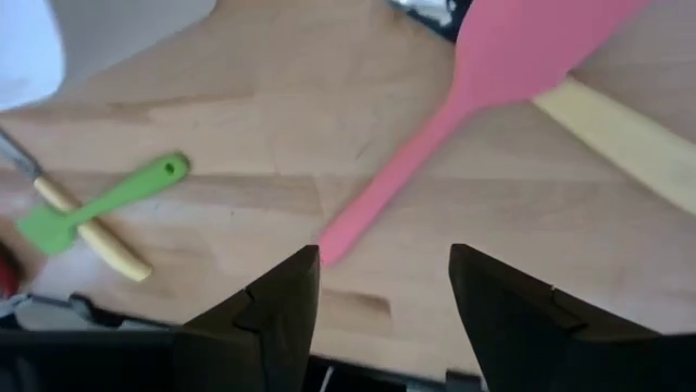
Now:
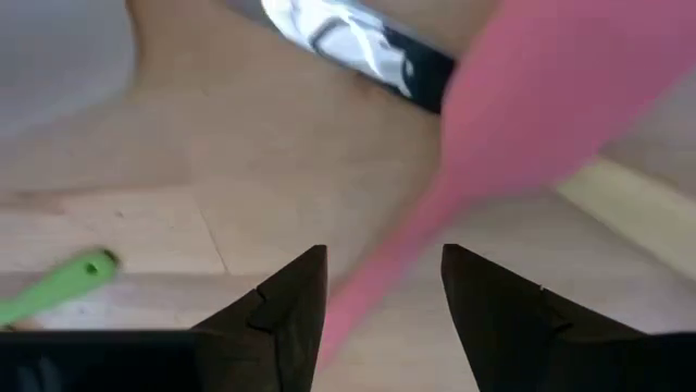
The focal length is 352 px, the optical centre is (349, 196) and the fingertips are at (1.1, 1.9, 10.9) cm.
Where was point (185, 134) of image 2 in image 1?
[254, 54]
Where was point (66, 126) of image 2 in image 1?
[162, 46]
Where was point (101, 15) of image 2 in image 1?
out of view
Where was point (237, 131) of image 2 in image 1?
[296, 52]
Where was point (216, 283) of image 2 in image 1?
[268, 183]
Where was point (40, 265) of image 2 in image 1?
[127, 166]
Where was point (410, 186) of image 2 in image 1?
[429, 100]
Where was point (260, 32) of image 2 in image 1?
out of view
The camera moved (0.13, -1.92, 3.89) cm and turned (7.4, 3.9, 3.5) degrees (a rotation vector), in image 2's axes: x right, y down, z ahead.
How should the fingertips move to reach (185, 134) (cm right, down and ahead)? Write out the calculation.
In image 1: (254, 54)
Lens distortion: small
With the camera's turn undone = (254, 54) rotated by (-7.4, -3.9, -3.5) degrees = (225, 109)
Parallax in x = 225 - 185 = 40 px
Pixels from centre = 225 - 349 = -124 px
Depth = (focal length * move right - pixels from centre * move ahead) / parallax = (352 * 0.13 - (-124) * 3.89) / 40 = (45.76 - (-482.36)) / 40 = 528.12 / 40 = 13.2 cm
Right of the camera = (x - centre x) * depth / focal length = (185 - 349) * 13.2 / 352 = -6.1 cm
Down from the camera = (y - centre y) * depth / focal length = (134 - 196) * 13.2 / 352 = -2.3 cm
Offset = (right, down, depth) - fingertips = (-6.1, -2.3, 13.2) - (1.1, 1.9, 10.9) = (-7.2, -4.2, 2.3) cm
Between the fingers? no
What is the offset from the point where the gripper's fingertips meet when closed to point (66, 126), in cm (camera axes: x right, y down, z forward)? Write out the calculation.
In image 1: (162, 46)
Lens distortion: small
With the camera's turn undone = (162, 46) rotated by (-7.4, -3.9, -3.5) degrees = (132, 105)
Parallax in x = 132 - 66 = 66 px
Pixels from centre = 132 - 349 = -217 px
Depth = (focal length * move right - pixels from centre * move ahead) / parallax = (352 * 0.13 - (-217) * 3.89) / 66 = (45.76 - (-844.13)) / 66 = 889.89 / 66 = 13.5 cm
Right of the camera = (x - centre x) * depth / focal length = (66 - 349) * 13.5 / 352 = -10.9 cm
Down from the camera = (y - centre y) * depth / focal length = (126 - 196) * 13.5 / 352 = -2.7 cm
Offset = (right, down, depth) - fingertips = (-10.9, -2.7, 13.5) - (1.1, 1.9, 10.9) = (-12.0, -4.6, 2.6) cm
Between the fingers? no
